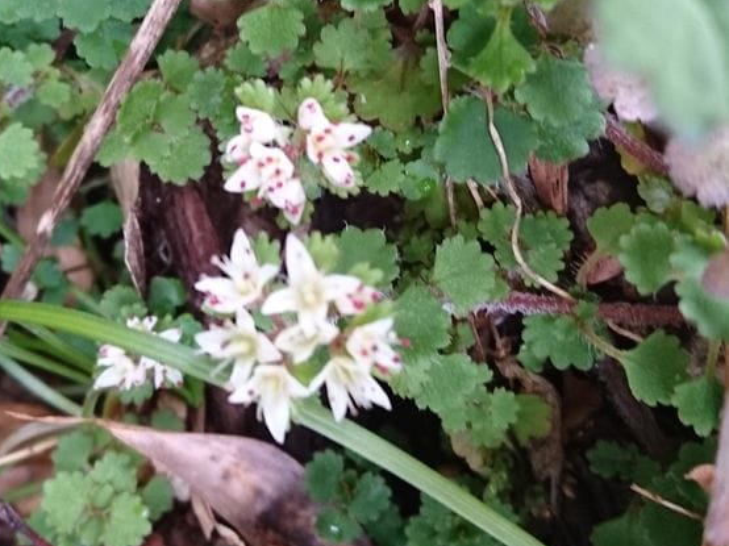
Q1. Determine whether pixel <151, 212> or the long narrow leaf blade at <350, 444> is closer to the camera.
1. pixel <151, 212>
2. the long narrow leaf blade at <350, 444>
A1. 2

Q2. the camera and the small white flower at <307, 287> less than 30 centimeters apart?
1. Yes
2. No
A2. 1

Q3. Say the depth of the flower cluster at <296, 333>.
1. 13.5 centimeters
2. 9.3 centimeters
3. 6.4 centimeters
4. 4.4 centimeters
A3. 1

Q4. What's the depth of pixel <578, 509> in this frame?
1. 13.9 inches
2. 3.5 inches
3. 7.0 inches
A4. 3

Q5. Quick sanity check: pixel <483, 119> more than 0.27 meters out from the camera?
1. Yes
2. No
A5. 2

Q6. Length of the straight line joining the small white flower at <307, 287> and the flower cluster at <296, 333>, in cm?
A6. 0.4 centimeters

